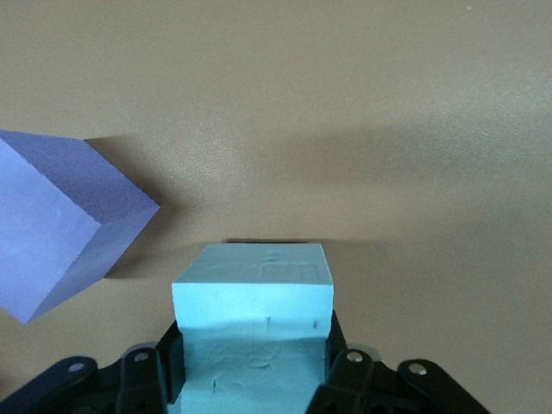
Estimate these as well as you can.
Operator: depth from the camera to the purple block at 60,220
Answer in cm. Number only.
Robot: 13.8
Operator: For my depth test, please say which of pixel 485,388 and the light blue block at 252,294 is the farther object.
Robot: pixel 485,388
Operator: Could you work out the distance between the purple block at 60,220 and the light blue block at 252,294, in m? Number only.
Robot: 0.087
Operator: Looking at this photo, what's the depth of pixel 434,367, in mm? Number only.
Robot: 105
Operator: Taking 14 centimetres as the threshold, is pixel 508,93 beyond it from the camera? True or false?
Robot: true
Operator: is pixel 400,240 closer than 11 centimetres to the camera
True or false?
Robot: false
